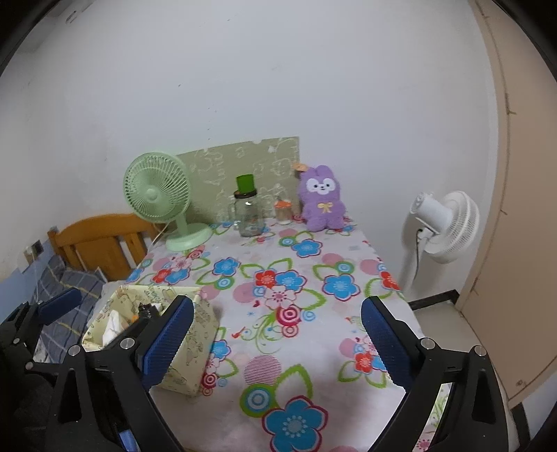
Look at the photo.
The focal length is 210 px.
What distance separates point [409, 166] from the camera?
~67.9 cm
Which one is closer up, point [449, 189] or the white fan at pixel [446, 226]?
The white fan at pixel [446, 226]
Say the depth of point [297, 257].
~53.4 cm
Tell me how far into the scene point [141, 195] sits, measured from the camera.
~49.1 cm
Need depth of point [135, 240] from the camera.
~78.2 cm
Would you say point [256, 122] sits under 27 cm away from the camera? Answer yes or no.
No
